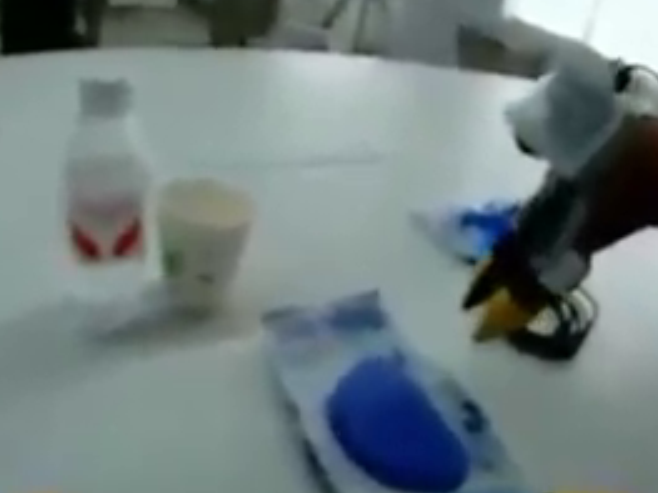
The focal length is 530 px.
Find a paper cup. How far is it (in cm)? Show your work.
Position in the image: (206, 213)
Edge pixels: (178, 307), (212, 182)
Size in pixels = √((212 − 178)² + (307 − 182)²) = 130 px
Physical size ≈ 9.6 cm
Depth = focal length × physical size ÷ size in pixels = 530 × 9.6 ÷ 130 = 39.1 cm
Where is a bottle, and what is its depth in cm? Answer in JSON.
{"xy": [106, 173], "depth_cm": 29.1}
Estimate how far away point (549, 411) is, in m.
0.376
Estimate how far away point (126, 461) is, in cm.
27.7
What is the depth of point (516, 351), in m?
0.429
